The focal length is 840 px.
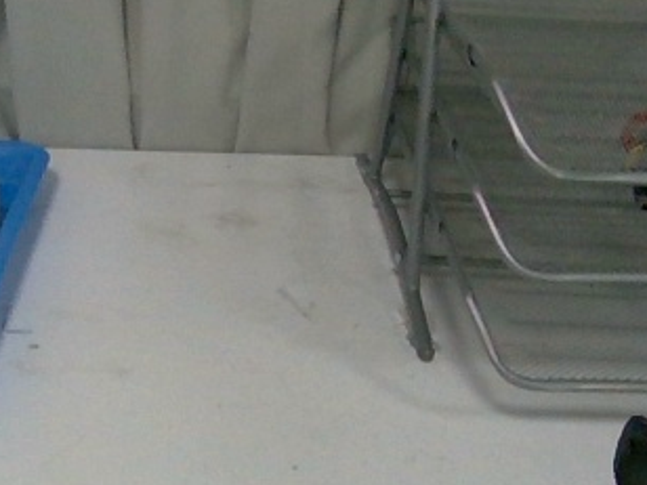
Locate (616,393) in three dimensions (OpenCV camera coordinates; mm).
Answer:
(171, 90, 532)

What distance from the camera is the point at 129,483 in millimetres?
419

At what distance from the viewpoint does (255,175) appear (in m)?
0.72

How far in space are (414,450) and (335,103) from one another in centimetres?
35.6

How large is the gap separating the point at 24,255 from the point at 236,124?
23.0cm

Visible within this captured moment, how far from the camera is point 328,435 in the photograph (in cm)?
46.9

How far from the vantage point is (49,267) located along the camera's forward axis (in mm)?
572

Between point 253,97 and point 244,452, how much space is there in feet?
1.14

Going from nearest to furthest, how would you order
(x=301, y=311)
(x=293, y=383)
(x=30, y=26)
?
(x=293, y=383), (x=301, y=311), (x=30, y=26)

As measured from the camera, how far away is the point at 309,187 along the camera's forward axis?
71.4 cm

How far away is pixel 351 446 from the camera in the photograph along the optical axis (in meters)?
0.46

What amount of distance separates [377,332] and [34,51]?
361 millimetres

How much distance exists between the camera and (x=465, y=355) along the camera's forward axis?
54.4 cm

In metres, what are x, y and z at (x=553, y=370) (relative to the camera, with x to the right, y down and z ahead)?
(0.138, 0.078, 0.540)

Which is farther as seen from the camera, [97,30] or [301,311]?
[97,30]

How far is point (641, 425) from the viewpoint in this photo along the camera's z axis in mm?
103

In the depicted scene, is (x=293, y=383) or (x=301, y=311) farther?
(x=301, y=311)

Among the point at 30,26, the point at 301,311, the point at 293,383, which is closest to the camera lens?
the point at 293,383

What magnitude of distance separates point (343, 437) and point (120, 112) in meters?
0.37

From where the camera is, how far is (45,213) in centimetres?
63.4

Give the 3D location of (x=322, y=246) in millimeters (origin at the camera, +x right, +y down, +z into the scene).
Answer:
(-2, 3, 636)

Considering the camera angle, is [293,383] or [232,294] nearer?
[293,383]

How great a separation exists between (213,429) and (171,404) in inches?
1.22
